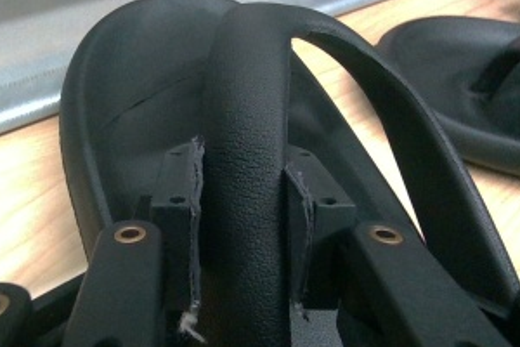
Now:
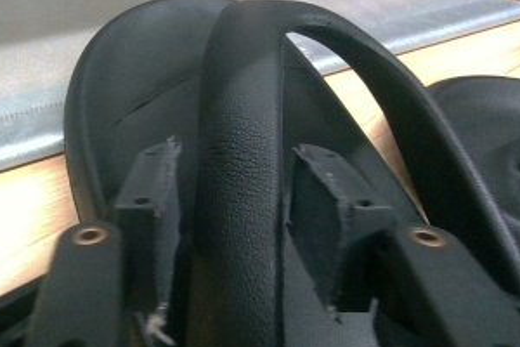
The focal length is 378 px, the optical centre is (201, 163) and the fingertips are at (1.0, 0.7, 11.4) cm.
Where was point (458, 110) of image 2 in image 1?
[418, 45]
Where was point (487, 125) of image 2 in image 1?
[443, 57]
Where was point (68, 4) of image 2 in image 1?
out of view
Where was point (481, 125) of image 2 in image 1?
[437, 57]
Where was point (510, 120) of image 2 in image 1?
[463, 53]
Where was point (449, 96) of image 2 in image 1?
[410, 33]
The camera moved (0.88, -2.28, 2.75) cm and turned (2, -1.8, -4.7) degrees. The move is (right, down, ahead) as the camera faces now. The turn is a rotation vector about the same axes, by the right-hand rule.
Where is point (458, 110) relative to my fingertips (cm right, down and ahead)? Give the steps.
Match in image 1: (418, 45)
Lens distortion: small
With the camera's turn undone = (418, 45) rotated by (-2, 1.8, 4.7) degrees = (440, 76)
Parallax in y = 76 - 110 = -34 px
Pixels from centre = 76 - 163 = -87 px
Depth = (focal length * move down - pixels from centre * move ahead) / parallax = (378 * (-2.28) - (-87) * 2.75) / (-34) = (-861.84 - (-239.25)) / (-34) = -622.59 / (-34) = 18.3 cm
Right of the camera: about 12.6 cm
Down from the camera: about -2.6 cm
Offset = (right, down, depth) - fingertips = (12.6, -2.6, 18.3) - (1.0, 0.7, 11.4) = (11.6, -3.3, 6.9) cm
If I closed now, would that point be between the fingertips? no
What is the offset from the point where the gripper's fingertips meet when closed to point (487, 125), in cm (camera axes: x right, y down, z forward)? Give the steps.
Match in image 1: (443, 57)
Lens distortion: small
With the camera's turn undone = (443, 57) rotated by (-2, 1.8, 4.7) degrees = (465, 90)
Parallax in y = 90 - 125 = -35 px
Pixels from centre = 90 - 163 = -73 px
Depth = (focal length * move down - pixels from centre * move ahead) / parallax = (378 * (-2.28) - (-73) * 2.75) / (-35) = (-861.84 - (-200.75)) / (-35) = -661.09 / (-35) = 18.9 cm
Right of the camera: about 14.5 cm
Down from the camera: about -1.9 cm
Offset = (right, down, depth) - fingertips = (14.5, -1.9, 18.9) - (1.0, 0.7, 11.4) = (13.5, -2.6, 7.5) cm
If I closed now, would that point be between the fingertips? no
